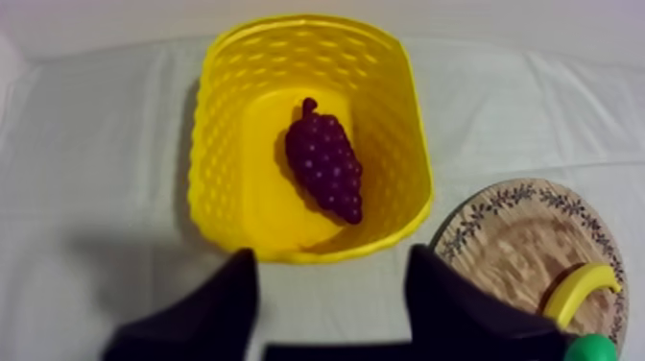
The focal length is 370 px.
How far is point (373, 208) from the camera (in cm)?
36.9
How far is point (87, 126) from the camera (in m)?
0.398
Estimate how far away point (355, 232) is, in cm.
37.0
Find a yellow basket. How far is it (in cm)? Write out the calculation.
Pixel: (216, 173)
Opposite edges: (191, 139), (425, 139)
Apparent span = 425 - 191 = 234 px
Real span ≈ 19.3 cm
Distance = focal length * real span / apparent span = 370 * 19.3 / 234 = 30.5 cm
